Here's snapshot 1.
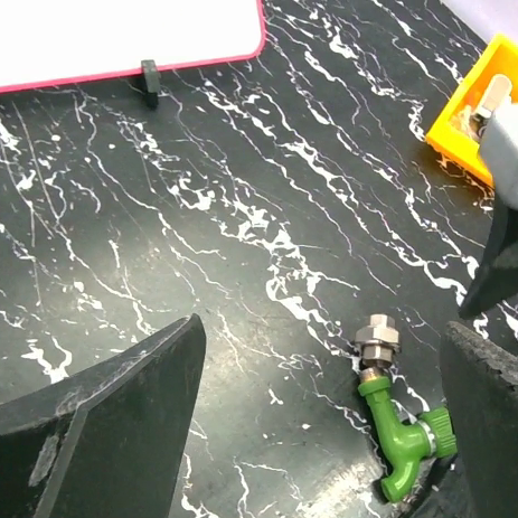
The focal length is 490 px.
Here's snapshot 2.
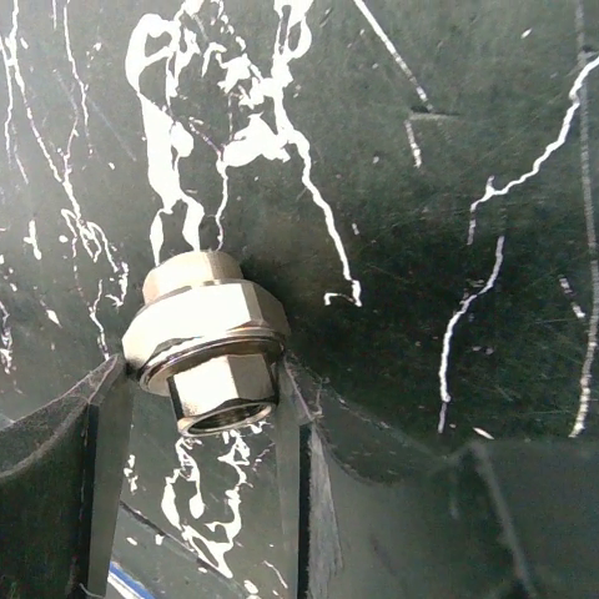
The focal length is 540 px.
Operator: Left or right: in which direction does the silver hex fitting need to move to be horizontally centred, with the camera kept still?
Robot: right
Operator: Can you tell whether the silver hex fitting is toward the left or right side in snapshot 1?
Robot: right
